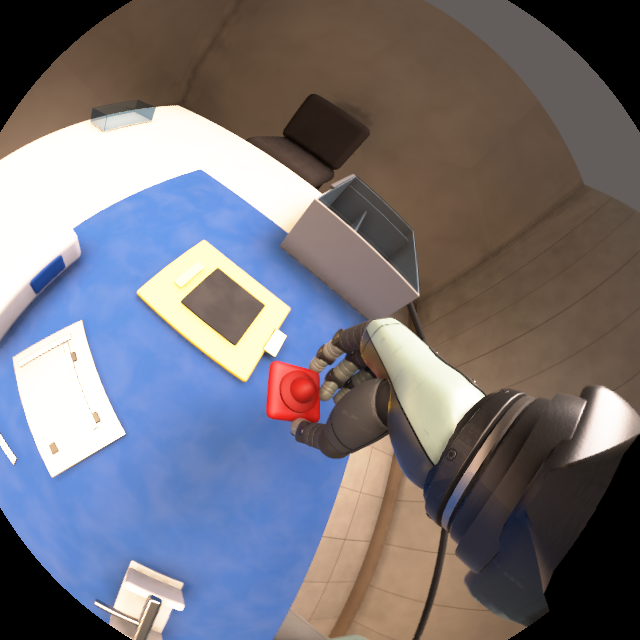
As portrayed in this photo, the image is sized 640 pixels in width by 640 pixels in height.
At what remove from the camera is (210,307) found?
0.257 m

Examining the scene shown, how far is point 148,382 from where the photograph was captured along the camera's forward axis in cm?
18.3

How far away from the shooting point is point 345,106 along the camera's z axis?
1.207 meters

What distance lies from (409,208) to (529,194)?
3.888 ft

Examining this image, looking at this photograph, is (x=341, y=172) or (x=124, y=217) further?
(x=341, y=172)

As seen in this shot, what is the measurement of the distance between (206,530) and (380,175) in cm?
211.2

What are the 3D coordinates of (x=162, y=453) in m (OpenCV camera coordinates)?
(-0.159, 0.135, 0.158)

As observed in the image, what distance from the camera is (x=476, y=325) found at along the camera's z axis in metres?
1.395

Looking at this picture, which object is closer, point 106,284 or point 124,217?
point 106,284

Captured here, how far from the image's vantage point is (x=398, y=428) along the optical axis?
73 mm

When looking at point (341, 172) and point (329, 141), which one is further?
point (341, 172)

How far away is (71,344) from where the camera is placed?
0.133 metres

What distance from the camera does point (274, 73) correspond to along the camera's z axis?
3.475ft

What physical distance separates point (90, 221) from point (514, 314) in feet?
6.294

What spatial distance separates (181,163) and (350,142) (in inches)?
49.44

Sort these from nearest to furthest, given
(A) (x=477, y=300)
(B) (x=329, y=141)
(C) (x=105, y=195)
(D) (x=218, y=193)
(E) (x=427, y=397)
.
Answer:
(E) (x=427, y=397), (C) (x=105, y=195), (D) (x=218, y=193), (B) (x=329, y=141), (A) (x=477, y=300)

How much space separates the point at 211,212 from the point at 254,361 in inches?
11.17

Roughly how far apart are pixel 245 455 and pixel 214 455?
0.036m

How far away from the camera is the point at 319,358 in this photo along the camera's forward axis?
0.195 m

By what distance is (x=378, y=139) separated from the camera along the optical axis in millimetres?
1344

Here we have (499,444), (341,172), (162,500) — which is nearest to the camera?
(499,444)

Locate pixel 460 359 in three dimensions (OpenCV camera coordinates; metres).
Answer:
(0.998, 0.280, 1.355)

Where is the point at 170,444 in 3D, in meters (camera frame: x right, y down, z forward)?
(-0.153, 0.128, 0.168)
